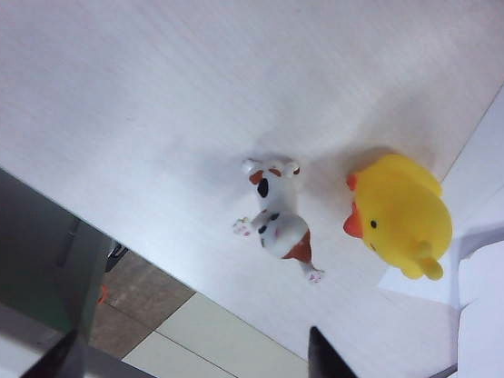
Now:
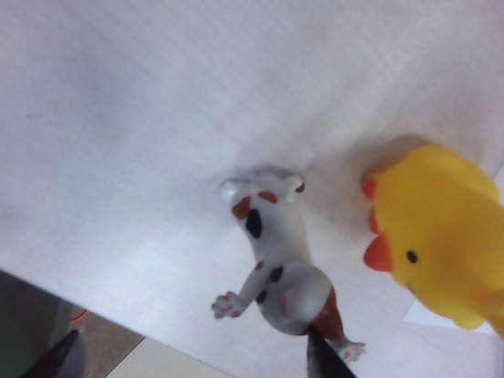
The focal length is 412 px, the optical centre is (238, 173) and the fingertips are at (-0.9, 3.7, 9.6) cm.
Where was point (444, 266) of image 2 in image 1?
[392, 229]
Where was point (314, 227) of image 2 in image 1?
[312, 208]
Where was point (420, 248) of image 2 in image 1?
[378, 218]
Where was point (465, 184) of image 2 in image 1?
[414, 179]
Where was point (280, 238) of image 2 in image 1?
[279, 198]
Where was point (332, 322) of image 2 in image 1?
[305, 251]
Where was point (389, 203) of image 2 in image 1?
[362, 190]
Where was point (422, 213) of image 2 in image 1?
[383, 197]
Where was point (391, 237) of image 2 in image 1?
[362, 212]
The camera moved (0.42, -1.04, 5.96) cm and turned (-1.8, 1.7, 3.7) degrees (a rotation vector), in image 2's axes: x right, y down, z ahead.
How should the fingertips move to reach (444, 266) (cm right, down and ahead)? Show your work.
Same point in image 1: (392, 229)
Lens distortion: small
Corrected for the turn = (392, 229) rotated by (1.8, -1.7, -3.7) degrees = (381, 206)
Shift in x = 381 - 444 = -63 px
Pixels from centre = 381 - 238 = 143 px
Depth = (focal length × move right - pixels from centre × move ahead) / shift = (412 × 0.42 - 143 × 5.96) / (-63) = (173.04 - 852.28) / (-63) = -679.24 / (-63) = 10.8 cm
Right of the camera = (x - centre x) × depth / focal length = (444 - 238) × 10.8 / 412 = 5.4 cm
Down from the camera = (y - centre y) × depth / focal length = (266 - 173) × 10.8 / 412 = 2.4 cm
From the fingertips = (right, down, depth) - fingertips = (5.4, 2.4, 10.8) - (-0.9, 3.7, 9.6) = (6.3, -1.3, 1.2) cm
Between the fingers? no
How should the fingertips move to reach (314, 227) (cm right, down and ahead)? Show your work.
Same point in image 1: (312, 208)
Lens distortion: small
Corrected for the turn = (312, 208) rotated by (1.8, -1.7, -3.7) degrees = (301, 190)
Shift in y = 190 - 227 = -37 px
Pixels from centre = 190 - 173 = 17 px
Depth = (focal length × move down - pixels from centre × move ahead) / shift = (412 × (-1.04) - 17 × 5.96) / (-37) = (-428.48 - 101.32) / (-37) = -529.8 / (-37) = 14.3 cm
Right of the camera = (x - centre x) × depth / focal length = (314 - 238) × 14.3 / 412 = 2.6 cm
Down from the camera = (y - centre y) × depth / focal length = (227 - 173) × 14.3 / 412 = 1.9 cm
From the fingertips = (right, down, depth) - fingertips = (2.6, 1.9, 14.3) - (-0.9, 3.7, 9.6) = (3.5, -1.8, 4.7) cm
Between the fingers? no
